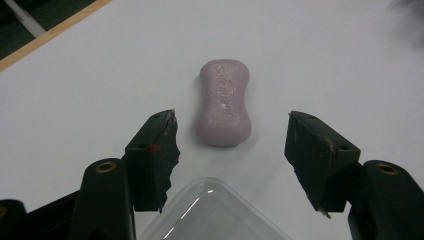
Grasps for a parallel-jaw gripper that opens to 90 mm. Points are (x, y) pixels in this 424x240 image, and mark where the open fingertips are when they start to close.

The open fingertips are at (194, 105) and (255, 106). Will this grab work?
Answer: Yes

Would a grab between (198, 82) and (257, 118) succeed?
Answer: No

